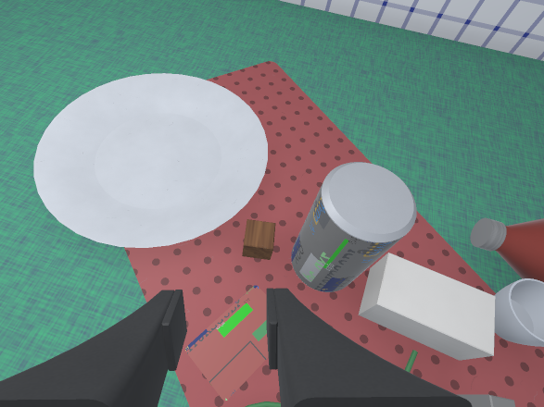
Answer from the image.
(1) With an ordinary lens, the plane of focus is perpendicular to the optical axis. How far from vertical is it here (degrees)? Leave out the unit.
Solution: 57
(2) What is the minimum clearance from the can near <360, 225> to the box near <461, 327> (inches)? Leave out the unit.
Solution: 0.5
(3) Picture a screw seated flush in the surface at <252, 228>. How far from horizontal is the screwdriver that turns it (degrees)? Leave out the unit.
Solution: 90
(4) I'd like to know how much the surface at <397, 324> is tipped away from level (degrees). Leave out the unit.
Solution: 90
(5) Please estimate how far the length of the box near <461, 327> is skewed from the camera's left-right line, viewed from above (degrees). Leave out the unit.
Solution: 22
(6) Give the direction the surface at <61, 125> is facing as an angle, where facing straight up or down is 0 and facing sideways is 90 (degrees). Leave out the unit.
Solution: 24
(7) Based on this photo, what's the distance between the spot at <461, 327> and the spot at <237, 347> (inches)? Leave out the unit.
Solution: 7.2
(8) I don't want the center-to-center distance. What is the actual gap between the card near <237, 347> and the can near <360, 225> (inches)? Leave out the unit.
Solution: 1.4
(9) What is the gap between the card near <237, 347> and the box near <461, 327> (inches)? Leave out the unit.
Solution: 2.4
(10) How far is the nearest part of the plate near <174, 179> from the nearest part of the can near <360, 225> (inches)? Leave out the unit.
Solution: 2.4
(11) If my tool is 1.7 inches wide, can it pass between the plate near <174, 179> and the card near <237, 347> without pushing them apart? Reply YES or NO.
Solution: YES
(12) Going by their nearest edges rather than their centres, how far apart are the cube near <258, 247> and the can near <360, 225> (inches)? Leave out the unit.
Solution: 0.8
